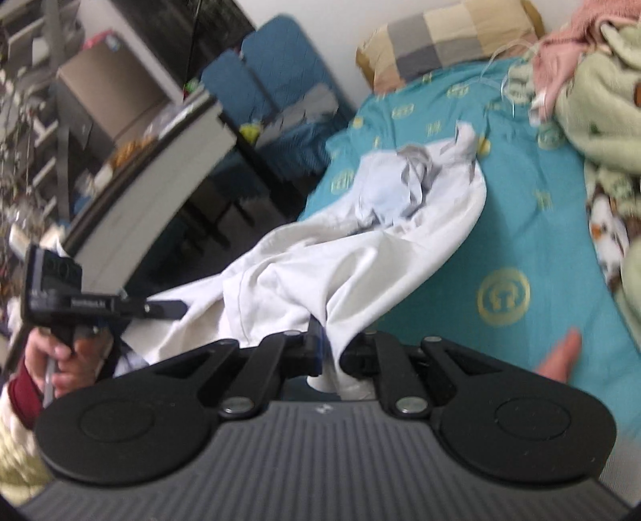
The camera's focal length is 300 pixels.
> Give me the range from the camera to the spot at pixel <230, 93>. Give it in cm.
Looks like 149.4 centimeters.
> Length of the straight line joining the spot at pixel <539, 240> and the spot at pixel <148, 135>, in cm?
~126.2 centimeters
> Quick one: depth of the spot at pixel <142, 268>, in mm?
That's 1719 millimeters.
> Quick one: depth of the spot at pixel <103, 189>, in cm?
It's 63.8 centimeters away.
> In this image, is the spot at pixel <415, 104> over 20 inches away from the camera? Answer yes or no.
yes
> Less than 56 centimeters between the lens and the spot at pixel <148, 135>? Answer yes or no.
no
